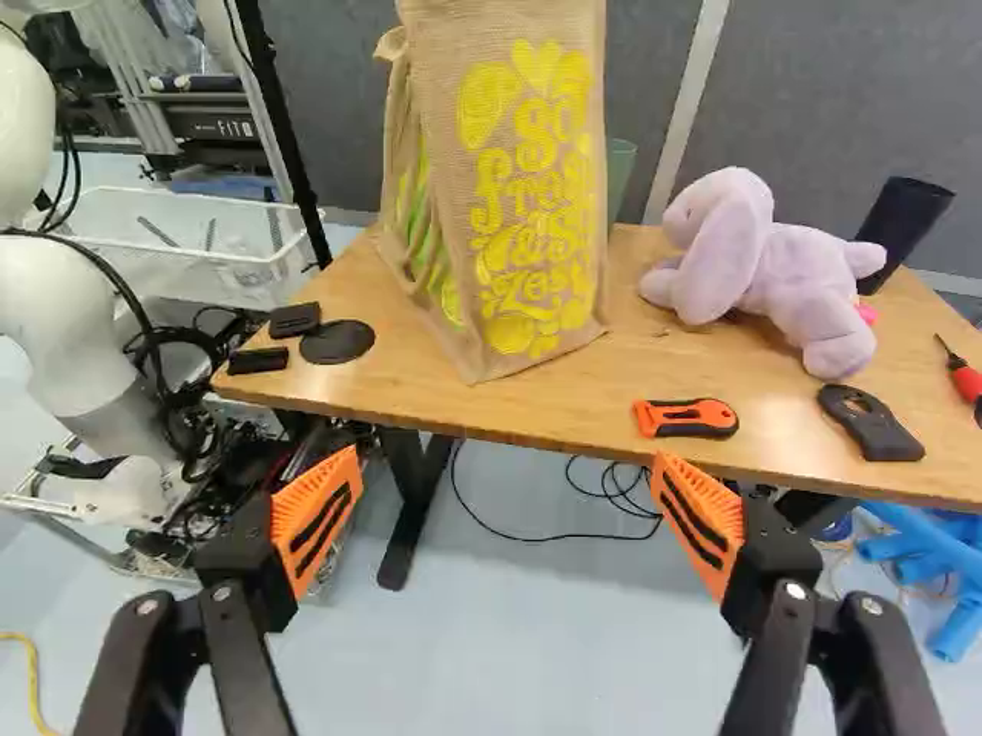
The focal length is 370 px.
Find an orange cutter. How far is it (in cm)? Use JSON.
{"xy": [697, 417], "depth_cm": 39.6}
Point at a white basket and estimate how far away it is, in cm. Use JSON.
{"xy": [257, 261], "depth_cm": 58.4}
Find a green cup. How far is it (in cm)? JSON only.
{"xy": [622, 152], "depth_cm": 59.4}
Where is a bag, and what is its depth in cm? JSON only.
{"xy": [493, 238], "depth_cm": 34.4}
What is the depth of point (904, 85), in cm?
66.8
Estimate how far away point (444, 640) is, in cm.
82.8
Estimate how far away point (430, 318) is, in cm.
50.5
